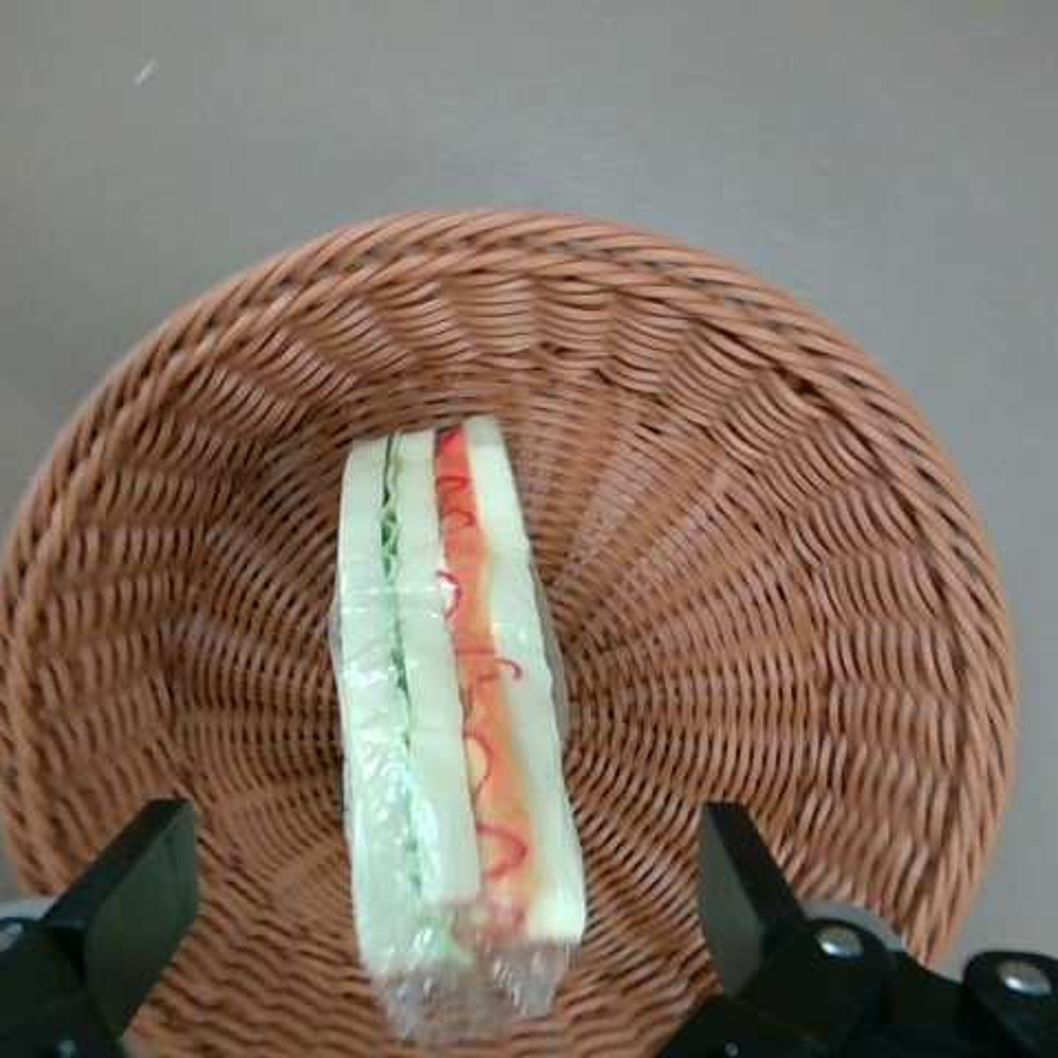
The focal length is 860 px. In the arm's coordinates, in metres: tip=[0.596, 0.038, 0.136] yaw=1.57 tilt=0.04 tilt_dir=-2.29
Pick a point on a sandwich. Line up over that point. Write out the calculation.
Sandwich: at (455, 706)
Where the gripper would land: (464, 767)
Gap right in the image ≈ -0.003 m
Gap up in the image ≈ 0.010 m
Image right, in the arm's axes = (cos(yaw), sin(yaw)) = (cos(1.57), sin(1.57)) = (0.001, 1.000)
Image up, in the arm's axes = (-sin(yaw), cos(yaw)) = (-1.000, 0.001)
Move = gap right × image right + gap up × image up = -0.003 × (0.001, 1.000) + 0.010 × (-1.000, 0.001) = (-0.010, -0.003) m
Goal = tip + move = (0.596, 0.038) + (-0.010, -0.003) = (0.586, 0.035) m
Distance to move = √((-0.010)² + (-0.003)²) = 0.010 m
Already lined up (within 0.02 m)? 0.010 < 0.02, so yes
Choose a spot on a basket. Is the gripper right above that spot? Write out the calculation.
Basket: at (776, 552)
Where the gripper would land: (464, 767)
Gap right in the image ≈ 0.093 m
Gap up in the image ≈ 0.032 m
Image right, in the arm's axes = (cos(yaw), sin(yaw)) = (cos(1.57), sin(1.57)) = (0.001, 1.000)
Image up, in the arm's axes = (-sin(yaw), cos(yaw)) = (-1.000, 0.001)
Move = gap right × image right + gap up × image up = 0.093 × (0.001, 1.000) + 0.032 × (-1.000, 0.001) = (-0.032, 0.093) m
Goal = tip + move = (0.596, 0.038) + (-0.032, 0.093) = (0.564, 0.131) m
Distance to move = √((-0.032)² + 0.093²) = 0.098 m
Lined up (within 0.02 m)? 0.098 ≥ 0.02, so no
